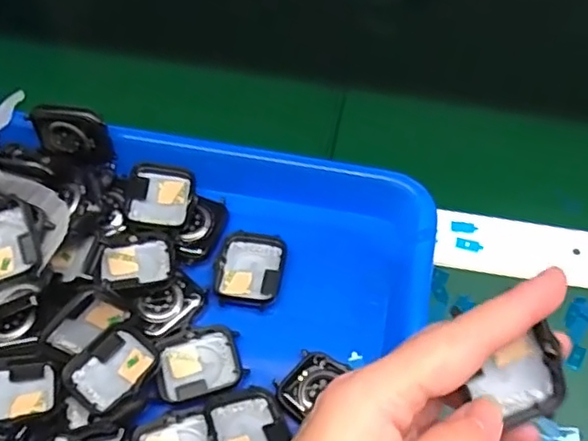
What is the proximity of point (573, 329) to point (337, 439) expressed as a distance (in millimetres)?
218

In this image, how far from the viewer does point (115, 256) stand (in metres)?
0.350

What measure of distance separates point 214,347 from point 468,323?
0.571 ft

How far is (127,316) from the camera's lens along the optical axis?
329 millimetres

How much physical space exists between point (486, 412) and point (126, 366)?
19.4 centimetres

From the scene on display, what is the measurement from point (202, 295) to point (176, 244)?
1.33 inches

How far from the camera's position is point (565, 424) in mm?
306

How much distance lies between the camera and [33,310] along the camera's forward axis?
321mm

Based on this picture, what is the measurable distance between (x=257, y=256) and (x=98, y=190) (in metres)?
0.095

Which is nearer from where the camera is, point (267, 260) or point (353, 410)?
point (353, 410)

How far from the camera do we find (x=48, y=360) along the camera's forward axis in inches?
12.34

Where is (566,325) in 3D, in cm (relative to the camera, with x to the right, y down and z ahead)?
(15.7, 6.0, 33.4)

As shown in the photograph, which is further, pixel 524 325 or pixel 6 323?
pixel 6 323

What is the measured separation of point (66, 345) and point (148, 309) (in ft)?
0.146

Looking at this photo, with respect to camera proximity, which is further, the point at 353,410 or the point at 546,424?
the point at 546,424

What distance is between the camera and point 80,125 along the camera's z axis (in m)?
0.369

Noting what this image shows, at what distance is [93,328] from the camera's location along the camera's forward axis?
1.064ft

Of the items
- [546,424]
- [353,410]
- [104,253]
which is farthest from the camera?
[104,253]

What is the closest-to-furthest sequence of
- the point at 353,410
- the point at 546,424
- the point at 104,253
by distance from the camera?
1. the point at 353,410
2. the point at 546,424
3. the point at 104,253

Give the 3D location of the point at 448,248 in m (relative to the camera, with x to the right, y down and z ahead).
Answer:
(0.095, 0.018, 0.364)

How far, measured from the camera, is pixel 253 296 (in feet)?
1.125

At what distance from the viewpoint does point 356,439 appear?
0.557 feet

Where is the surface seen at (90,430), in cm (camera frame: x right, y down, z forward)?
(-9.9, 10.3, 29.4)
